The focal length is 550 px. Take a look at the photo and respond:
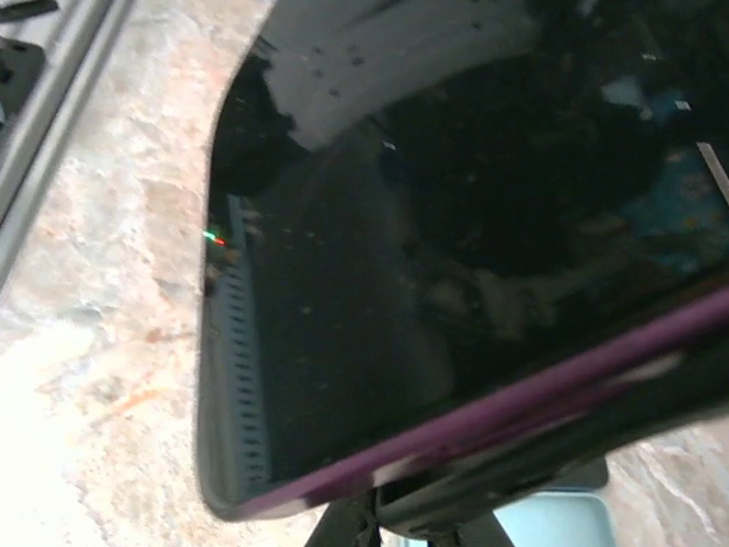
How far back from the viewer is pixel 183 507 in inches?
12.59

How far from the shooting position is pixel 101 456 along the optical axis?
325 mm

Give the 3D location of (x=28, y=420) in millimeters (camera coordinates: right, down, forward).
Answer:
(-195, 85, 327)

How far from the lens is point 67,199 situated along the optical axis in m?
0.41

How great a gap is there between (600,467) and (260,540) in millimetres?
236

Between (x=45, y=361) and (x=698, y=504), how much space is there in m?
0.46

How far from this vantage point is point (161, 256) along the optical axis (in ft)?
1.31

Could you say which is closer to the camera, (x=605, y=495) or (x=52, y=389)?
(x=52, y=389)

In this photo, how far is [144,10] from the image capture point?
531mm

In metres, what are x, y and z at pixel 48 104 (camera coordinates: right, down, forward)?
(-0.252, -0.135, 0.449)

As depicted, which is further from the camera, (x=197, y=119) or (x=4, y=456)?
(x=197, y=119)

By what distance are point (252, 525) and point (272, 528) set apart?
1.1cm

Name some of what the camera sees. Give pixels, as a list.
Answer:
- phone (504, 218)

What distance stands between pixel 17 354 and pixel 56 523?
0.347ft

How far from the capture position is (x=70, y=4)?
51.1 cm

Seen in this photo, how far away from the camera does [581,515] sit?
36.5 cm

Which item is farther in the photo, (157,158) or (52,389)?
(157,158)

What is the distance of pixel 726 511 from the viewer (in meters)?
0.39
